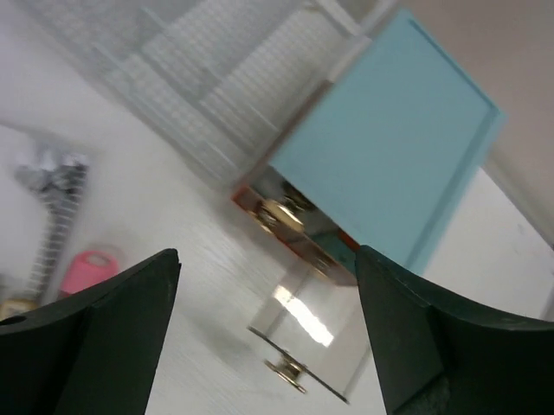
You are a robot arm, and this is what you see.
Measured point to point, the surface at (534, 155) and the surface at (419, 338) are 555 mm apart.
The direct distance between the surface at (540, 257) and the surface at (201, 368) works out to 566 mm.
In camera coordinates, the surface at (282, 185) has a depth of 283 mm.
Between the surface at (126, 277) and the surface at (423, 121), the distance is 308 mm.
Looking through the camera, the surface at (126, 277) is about 106 mm away.
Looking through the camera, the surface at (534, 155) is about 503 mm away.
